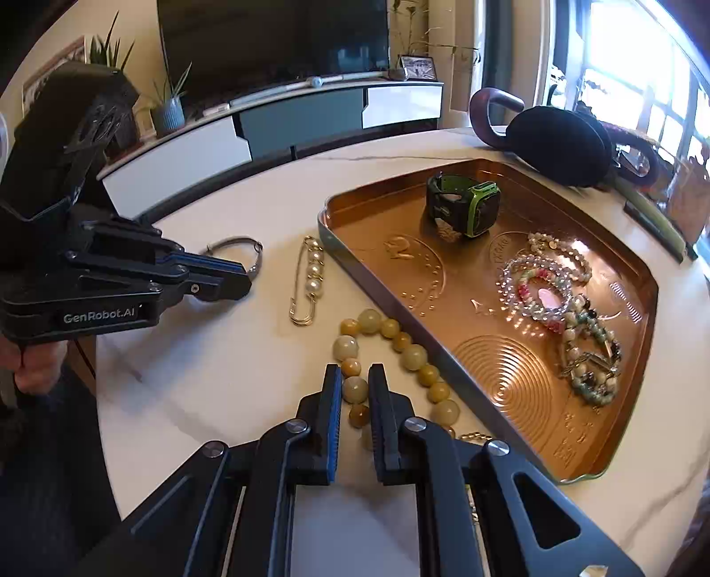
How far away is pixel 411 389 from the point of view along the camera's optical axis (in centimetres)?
12.6

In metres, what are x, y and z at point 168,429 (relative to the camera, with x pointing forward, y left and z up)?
(0.111, 0.100, -0.069)

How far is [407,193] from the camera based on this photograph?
233 mm

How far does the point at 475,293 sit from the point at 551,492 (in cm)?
13.2

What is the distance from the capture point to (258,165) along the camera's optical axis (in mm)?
1027

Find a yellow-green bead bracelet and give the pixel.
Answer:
(399, 350)

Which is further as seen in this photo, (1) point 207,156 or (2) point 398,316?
(1) point 207,156

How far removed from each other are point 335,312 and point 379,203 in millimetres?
116

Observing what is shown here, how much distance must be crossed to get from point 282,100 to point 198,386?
1.121m

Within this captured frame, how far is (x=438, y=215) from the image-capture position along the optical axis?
19.6cm

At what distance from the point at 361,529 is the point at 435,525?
0.068 m

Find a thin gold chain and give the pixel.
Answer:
(474, 436)

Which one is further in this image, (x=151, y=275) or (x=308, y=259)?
(x=308, y=259)

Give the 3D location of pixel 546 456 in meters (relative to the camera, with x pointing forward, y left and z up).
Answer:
(0.094, -0.097, -0.078)

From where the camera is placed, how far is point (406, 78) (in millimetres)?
1044

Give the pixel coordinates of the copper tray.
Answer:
(465,355)

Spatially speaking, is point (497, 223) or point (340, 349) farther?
point (497, 223)

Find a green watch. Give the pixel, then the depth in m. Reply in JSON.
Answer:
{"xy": [465, 208], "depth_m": 0.172}

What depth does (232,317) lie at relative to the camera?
15.8 centimetres

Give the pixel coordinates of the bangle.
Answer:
(235, 241)

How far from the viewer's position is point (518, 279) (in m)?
0.163

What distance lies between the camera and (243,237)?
0.206 metres
